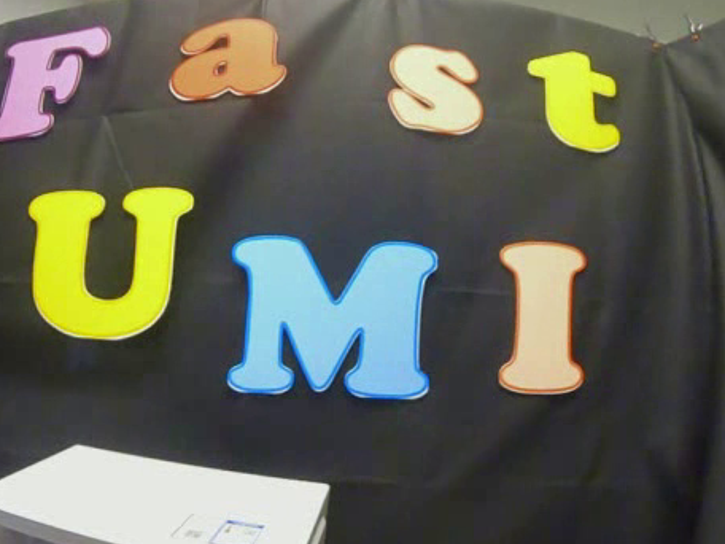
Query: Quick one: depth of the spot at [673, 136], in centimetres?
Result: 90.9 cm
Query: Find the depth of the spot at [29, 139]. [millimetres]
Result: 855 mm
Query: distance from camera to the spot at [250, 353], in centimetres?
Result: 81.8 cm
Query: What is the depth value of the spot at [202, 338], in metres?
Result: 0.818 m
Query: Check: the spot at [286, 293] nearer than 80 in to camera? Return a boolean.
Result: true
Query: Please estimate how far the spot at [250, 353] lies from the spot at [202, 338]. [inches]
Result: 3.5 in
